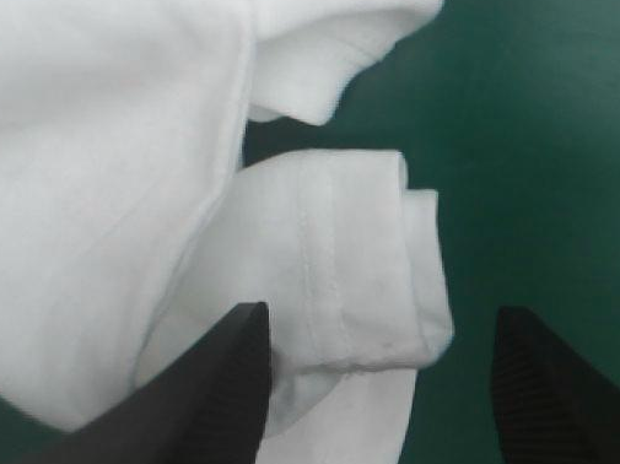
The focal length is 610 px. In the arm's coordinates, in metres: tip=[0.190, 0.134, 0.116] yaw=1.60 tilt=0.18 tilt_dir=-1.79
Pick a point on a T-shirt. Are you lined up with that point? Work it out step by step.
T-shirt: at (351, 279)
Spot straight below the gripper: (388, 321)
Offset right in the image ≈ -0.009 m
Offset up in the image ≈ 0.009 m
Image right, in the arm's axes = (cos(yaw), sin(yaw)) = (cos(1.60), sin(1.60)) = (-0.029, 1.000)
Image up, in the arm's axes = (-sin(yaw), cos(yaw)) = (-1.000, -0.029)
Move = offset right × image right + offset up × image up = -0.009 × (-0.029, 1.000) + 0.009 × (-1.000, -0.029) = (-0.009, -0.009) m
New position = tip + move = (0.190, 0.134) + (-0.009, -0.009) = (0.181, 0.125) m
Length of the move = √((-0.009)² + (-0.009)²) = 0.013 m
Lined up (within 0.02 m)? 0.013 < 0.02, so yes
